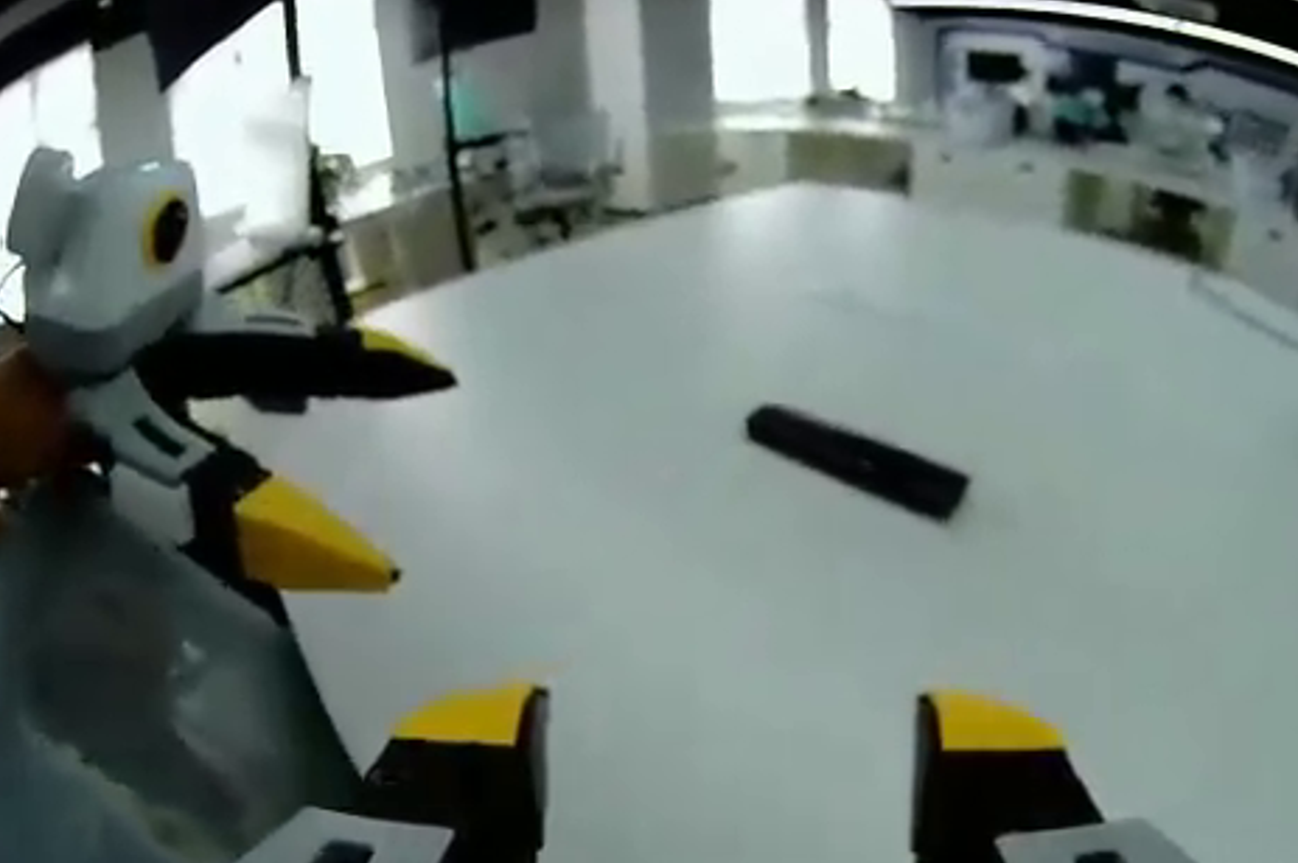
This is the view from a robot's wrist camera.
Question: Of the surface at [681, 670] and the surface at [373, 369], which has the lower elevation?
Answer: the surface at [681, 670]

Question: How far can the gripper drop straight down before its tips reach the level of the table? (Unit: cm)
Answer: 11.2 cm

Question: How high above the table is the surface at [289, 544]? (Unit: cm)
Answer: 13.6 cm

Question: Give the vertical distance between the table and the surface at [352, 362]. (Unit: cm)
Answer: 13.8 cm

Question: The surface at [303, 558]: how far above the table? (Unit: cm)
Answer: 13.2 cm

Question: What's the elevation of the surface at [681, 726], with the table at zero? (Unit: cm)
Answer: 0.0 cm

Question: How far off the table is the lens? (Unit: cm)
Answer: 22.6 cm

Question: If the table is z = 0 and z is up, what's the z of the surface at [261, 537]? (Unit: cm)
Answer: 14.0 cm

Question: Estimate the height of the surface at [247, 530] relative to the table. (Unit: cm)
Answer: 14.3 cm

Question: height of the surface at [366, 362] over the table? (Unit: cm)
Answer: 13.6 cm

